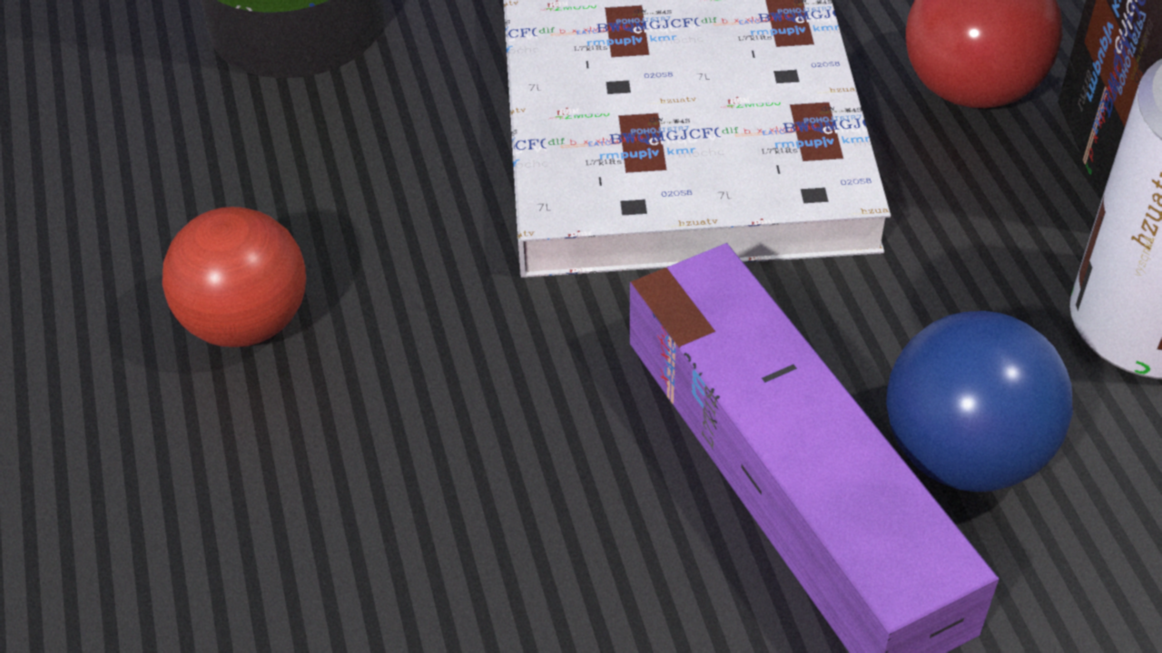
Ignore everything else; how wide is the ball at [233, 277]? Use meters. Just the number.
Answer: 0.055
What's the camera's distance to the ball at [233, 277]? Use meters. Just the number.
Answer: 0.611
i need the depth for the box at [808, 461]
Use meters. Just the number.
Answer: 0.559
